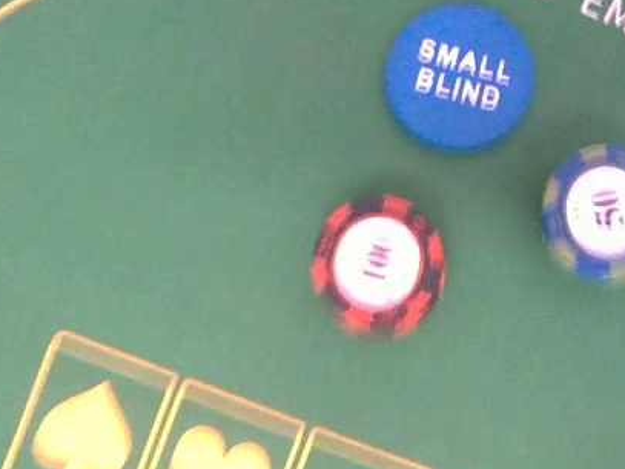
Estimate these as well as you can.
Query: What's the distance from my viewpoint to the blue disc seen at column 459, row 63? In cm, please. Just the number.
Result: 19.5
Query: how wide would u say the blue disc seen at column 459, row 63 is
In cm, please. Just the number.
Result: 4.8
